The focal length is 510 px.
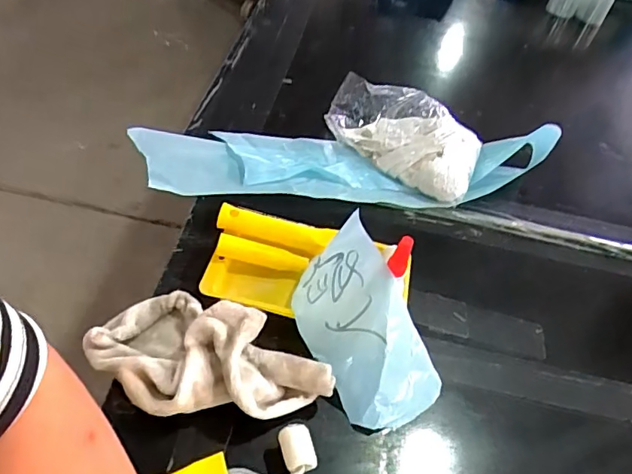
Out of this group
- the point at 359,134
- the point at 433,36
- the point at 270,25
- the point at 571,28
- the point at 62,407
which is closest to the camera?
the point at 62,407

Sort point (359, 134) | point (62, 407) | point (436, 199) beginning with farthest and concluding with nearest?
1. point (359, 134)
2. point (436, 199)
3. point (62, 407)

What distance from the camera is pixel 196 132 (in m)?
0.67

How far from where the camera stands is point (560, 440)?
47.5 centimetres

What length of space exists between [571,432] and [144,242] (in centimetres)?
143.7

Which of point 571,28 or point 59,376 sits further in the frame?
point 571,28

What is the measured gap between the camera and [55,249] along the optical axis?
173.9cm

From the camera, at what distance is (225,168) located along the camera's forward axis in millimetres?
636

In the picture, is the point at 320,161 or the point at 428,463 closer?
the point at 428,463

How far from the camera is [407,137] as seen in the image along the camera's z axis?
26.43 inches

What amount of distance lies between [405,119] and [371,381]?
0.37m

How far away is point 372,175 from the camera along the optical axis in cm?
67.0

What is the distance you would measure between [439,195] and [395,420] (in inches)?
11.74

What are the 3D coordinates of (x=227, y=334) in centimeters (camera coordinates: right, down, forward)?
(-7.2, 7.9, 42.0)

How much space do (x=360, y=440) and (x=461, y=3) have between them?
1.03 metres

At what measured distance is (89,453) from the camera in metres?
0.29

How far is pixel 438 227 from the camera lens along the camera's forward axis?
634mm

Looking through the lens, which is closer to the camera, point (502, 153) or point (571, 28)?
point (502, 153)

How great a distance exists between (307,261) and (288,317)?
6.7cm

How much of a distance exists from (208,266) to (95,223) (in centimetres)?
132.7

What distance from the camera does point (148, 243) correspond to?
166.8 centimetres

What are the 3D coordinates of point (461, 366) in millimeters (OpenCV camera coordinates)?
(144, 128, 510)

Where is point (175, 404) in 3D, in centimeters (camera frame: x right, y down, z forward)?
(-10.9, 13.0, 40.0)
